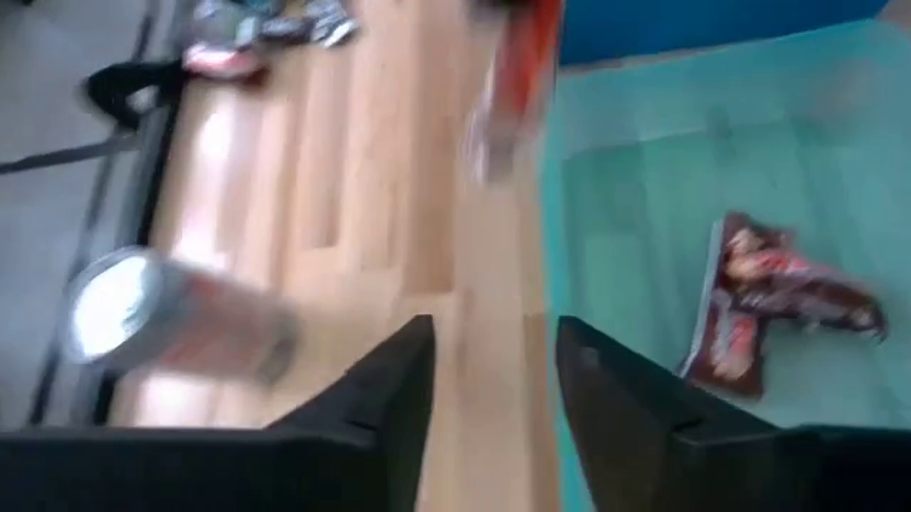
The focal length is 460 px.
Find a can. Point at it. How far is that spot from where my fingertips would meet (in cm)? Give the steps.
Where the fingertips would meet: at (501, 340), depth ≈ 11.0 cm
Can: at (162, 315), depth ≈ 22.7 cm
Ahead = object depth − fingertip depth = 22.7 − 11.0 = 11.7 cm
Right of the fingertips ≈ -15.6 cm
Down from the fingertips ≈ 0.8 cm
Total distance = √(ahead² + right² + down²) = √(11.7² + (-15.6)² + 0.8²) = 19.5 cm
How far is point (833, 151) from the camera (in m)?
0.28
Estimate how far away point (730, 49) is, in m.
0.25
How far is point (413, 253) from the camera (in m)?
0.33
